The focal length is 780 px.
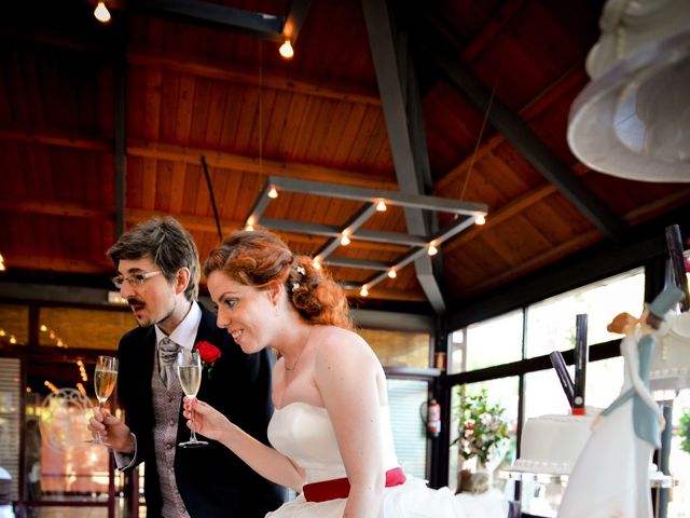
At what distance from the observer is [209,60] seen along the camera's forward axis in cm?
754

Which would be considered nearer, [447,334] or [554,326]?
[554,326]

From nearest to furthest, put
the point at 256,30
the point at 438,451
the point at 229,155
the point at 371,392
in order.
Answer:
the point at 371,392, the point at 256,30, the point at 229,155, the point at 438,451

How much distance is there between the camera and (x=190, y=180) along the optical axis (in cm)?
891

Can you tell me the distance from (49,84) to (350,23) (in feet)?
10.1

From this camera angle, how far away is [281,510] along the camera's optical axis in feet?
6.34

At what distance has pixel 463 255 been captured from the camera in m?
9.92

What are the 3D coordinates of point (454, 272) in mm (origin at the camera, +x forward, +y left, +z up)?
(10398, -1459, -180)

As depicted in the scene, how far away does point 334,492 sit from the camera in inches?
73.2

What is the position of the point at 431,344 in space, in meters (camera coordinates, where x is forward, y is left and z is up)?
(11.21, -1.25, -1.23)

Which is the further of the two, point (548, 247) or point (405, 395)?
point (405, 395)

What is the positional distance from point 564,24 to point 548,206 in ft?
7.21

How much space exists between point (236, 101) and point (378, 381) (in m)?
6.58

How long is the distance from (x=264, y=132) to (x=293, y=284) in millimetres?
6542

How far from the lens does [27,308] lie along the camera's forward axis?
967 centimetres

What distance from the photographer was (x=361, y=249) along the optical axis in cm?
1007

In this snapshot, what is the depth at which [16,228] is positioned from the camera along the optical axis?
30.8 feet

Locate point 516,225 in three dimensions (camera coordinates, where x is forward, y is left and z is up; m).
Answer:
(8.61, -1.90, 0.37)

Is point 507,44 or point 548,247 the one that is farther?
point 548,247

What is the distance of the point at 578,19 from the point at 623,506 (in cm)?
583

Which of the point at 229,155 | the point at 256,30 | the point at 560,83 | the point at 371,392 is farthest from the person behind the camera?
the point at 229,155

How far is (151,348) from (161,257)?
0.34 m

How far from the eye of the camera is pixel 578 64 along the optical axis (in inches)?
253
